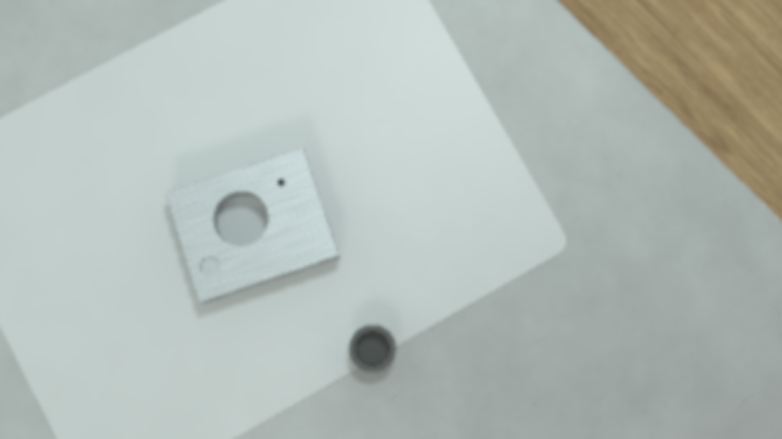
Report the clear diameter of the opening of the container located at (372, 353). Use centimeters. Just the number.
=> 2
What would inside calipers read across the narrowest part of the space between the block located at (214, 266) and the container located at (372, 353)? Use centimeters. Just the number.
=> 5
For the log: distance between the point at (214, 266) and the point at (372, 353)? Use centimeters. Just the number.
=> 12
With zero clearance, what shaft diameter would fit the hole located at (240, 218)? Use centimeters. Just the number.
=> 4
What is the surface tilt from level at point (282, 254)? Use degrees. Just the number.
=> 0
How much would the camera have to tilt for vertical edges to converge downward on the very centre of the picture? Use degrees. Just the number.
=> 7
